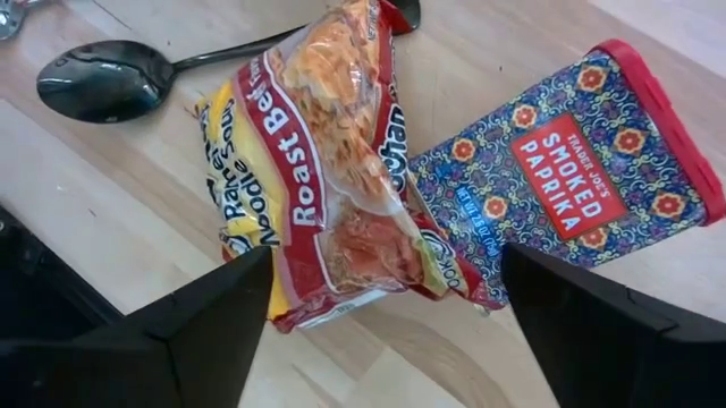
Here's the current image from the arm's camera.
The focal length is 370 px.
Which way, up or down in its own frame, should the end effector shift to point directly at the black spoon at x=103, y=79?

Up.

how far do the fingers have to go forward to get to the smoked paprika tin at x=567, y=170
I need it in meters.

Roughly 0.020 meters.

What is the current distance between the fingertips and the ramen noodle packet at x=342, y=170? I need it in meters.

Roughly 0.037 meters.

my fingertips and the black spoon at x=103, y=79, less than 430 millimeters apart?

Yes.

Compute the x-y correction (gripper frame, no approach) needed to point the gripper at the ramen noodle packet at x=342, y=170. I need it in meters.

0.017 meters left / 0.021 meters up.

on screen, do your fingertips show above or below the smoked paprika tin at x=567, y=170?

Below.

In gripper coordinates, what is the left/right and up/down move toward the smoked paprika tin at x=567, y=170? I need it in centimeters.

5.7 centimeters right / 2.3 centimeters up.

